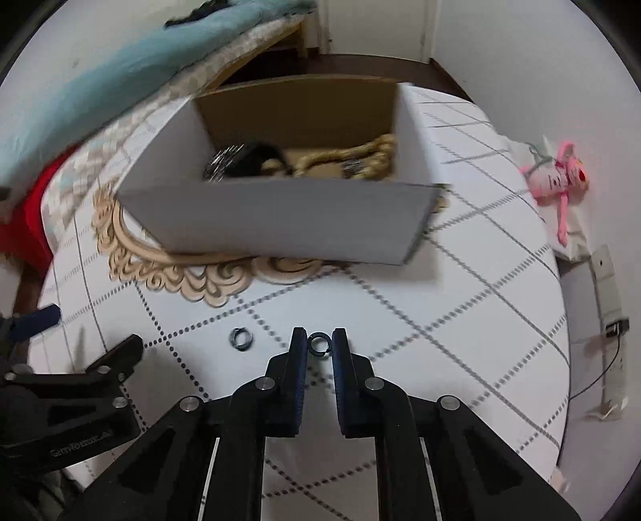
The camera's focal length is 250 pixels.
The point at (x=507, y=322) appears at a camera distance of 13 centimetres.
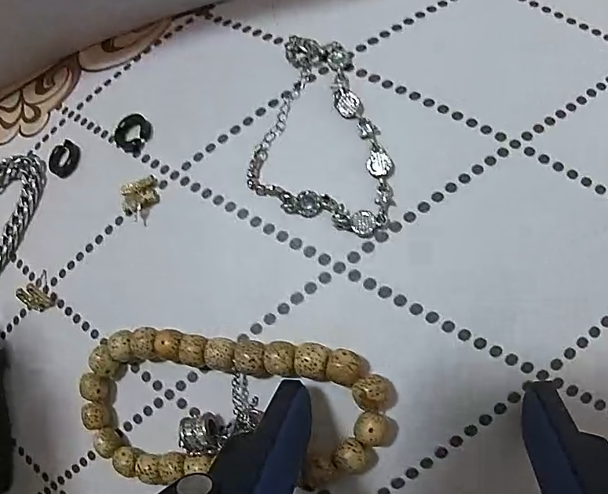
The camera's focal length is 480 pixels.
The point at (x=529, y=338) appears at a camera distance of 12 centimetres.
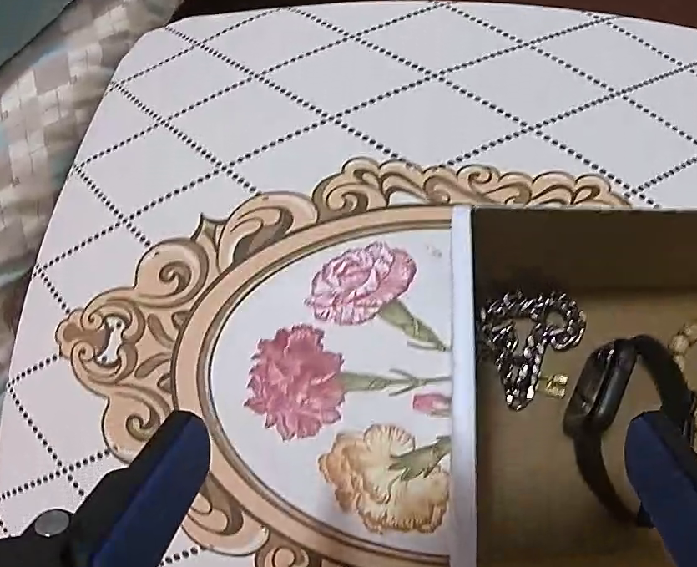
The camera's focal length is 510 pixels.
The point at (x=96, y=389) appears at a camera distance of 23 centimetres.
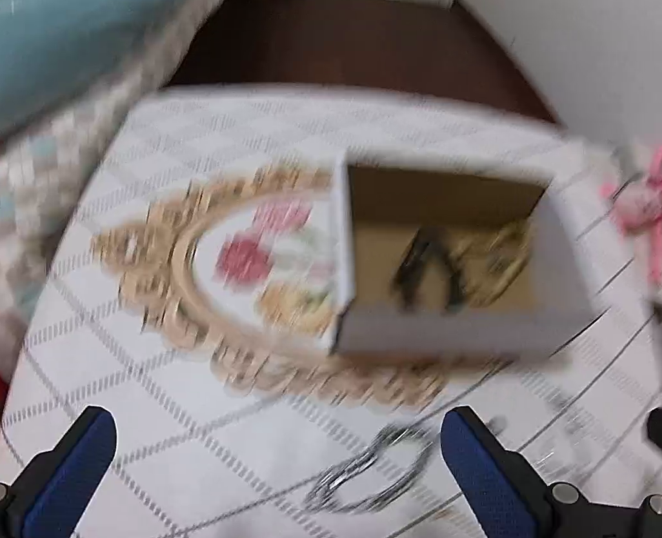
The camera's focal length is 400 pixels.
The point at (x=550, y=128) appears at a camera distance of 119 centimetres.
